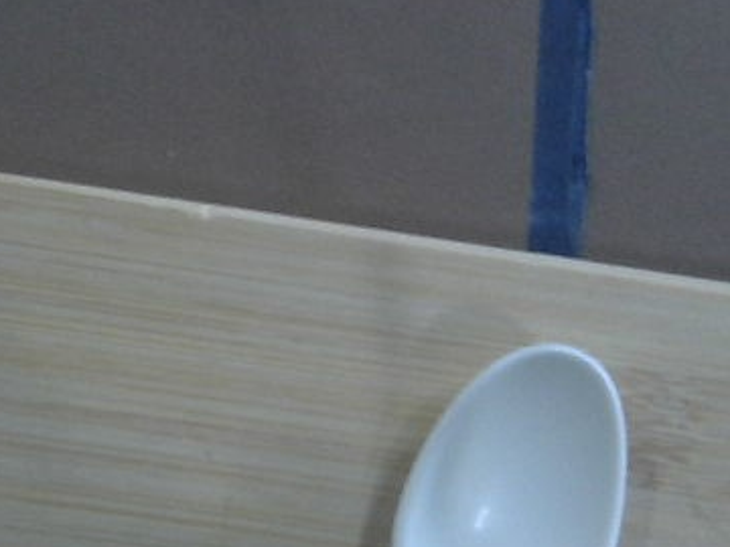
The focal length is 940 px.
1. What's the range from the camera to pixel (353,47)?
6.6 inches.
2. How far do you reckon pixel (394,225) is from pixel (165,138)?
1.7 inches.
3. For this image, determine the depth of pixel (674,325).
6.3 inches.
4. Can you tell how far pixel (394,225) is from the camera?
6.6 inches.
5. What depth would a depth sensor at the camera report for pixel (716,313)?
6.3 inches.
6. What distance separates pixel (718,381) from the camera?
6.3 inches.
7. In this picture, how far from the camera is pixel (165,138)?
6.5 inches.
